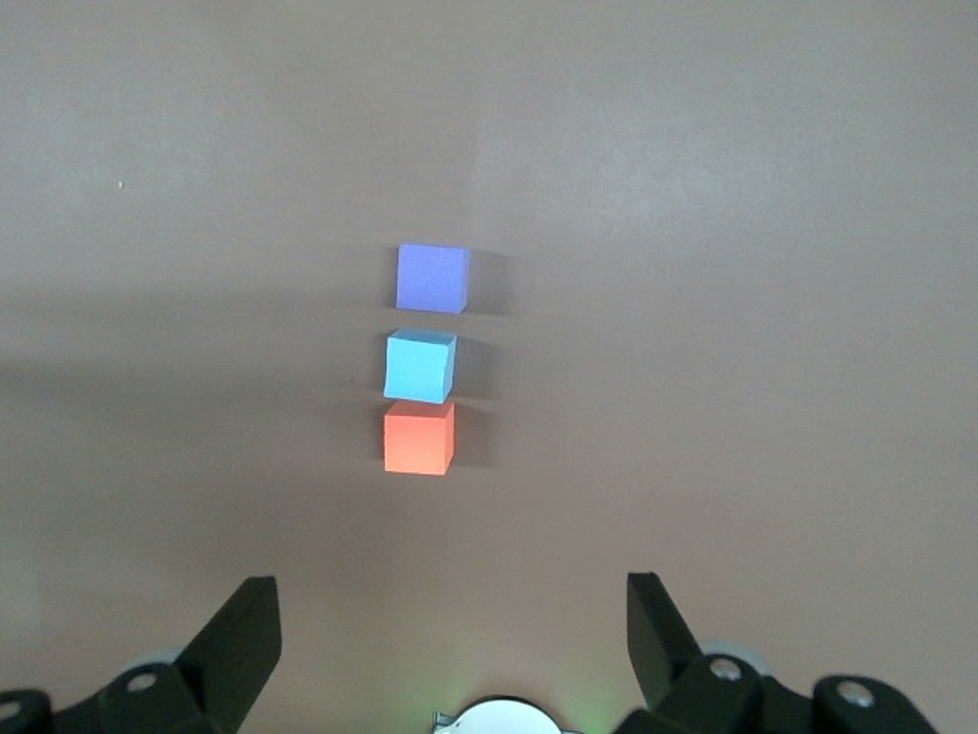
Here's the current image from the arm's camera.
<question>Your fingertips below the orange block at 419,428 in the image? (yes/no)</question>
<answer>Yes.</answer>
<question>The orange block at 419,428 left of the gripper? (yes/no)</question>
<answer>Yes.</answer>
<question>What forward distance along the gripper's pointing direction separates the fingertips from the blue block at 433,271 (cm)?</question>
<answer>39.8cm.</answer>
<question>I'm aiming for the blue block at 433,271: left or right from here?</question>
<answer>Left.</answer>
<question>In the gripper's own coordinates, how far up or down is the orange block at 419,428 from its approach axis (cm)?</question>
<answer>4.8cm down.</answer>
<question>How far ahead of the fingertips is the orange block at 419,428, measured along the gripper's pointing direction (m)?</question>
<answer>0.422m.</answer>
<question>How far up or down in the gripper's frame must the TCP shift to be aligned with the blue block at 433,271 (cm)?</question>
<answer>10.5cm up.</answer>
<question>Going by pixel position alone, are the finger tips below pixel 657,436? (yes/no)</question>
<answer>Yes.</answer>
